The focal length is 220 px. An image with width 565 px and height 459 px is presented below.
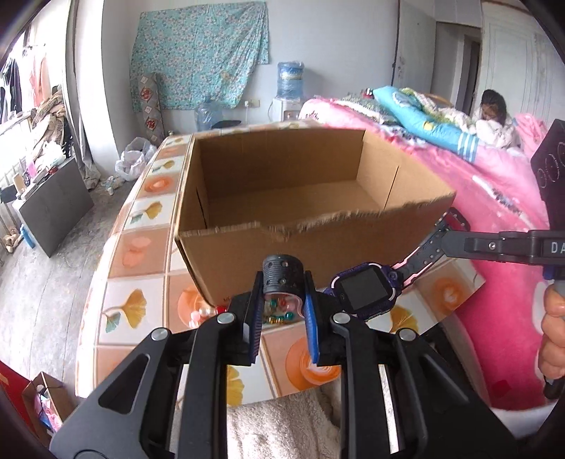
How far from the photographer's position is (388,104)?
0.74m

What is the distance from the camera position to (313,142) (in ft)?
1.18

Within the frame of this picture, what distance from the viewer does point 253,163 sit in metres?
0.36

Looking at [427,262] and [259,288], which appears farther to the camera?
[427,262]

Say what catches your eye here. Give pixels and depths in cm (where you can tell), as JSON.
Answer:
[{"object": "fluffy white towel", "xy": [282, 424]}, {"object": "watch", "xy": [364, 288], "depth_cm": 15.0}, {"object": "cardboard box", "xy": [317, 244], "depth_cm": 18.3}, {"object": "pink bed", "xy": [476, 184]}, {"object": "worktop", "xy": [141, 248], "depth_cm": 27.2}]

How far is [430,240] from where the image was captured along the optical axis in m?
0.13

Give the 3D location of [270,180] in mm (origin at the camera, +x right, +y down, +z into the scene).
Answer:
(-24, -80, 382)

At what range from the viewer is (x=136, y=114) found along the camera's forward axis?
1.53 meters

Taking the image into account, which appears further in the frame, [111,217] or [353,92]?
[353,92]

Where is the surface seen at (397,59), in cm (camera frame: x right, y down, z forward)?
(138.5, -202.2, 180.1)

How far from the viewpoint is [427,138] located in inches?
25.22

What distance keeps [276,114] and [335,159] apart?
6.260 ft

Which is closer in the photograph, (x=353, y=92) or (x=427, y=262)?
(x=427, y=262)

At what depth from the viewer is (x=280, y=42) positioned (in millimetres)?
1576

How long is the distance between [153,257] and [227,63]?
2.11 m

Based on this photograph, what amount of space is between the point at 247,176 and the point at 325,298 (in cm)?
30.9

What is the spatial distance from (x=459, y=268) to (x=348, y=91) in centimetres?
246.2

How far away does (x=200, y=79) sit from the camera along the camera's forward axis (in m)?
1.62
